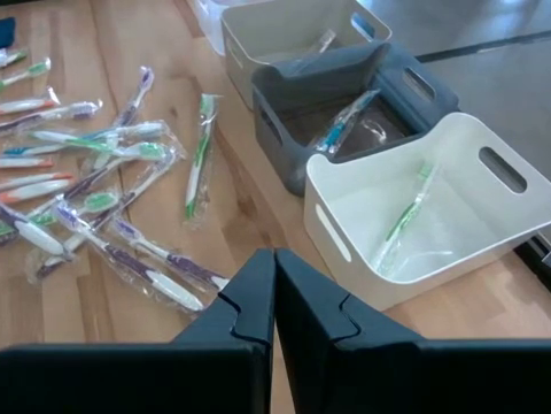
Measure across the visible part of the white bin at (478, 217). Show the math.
True size ≈ 20.6 cm
Edges: (317, 247), (520, 156)
Size in the image = √((520 - 317)² + (247 - 156)²) = 222 px
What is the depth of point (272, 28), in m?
0.53
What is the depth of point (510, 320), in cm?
33.0
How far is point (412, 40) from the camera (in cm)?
216.2
